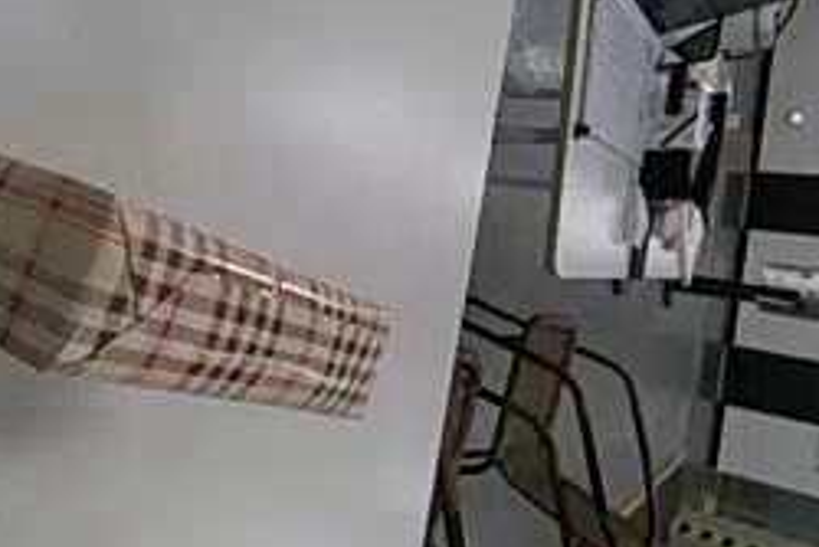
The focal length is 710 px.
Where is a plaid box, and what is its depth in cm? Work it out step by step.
Pixel: (106, 293)
Edges: (65, 372), (134, 206)
Size in pixels = sqrt((134 - 65)^2 + (372 - 206)^2) = 180 px
Physical size ≈ 2.9 cm
Depth = focal length * physical size / size in pixels = 710 * 2.9 / 180 = 11.4 cm
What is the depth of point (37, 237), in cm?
11.9
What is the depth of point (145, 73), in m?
0.25
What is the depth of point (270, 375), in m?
0.15
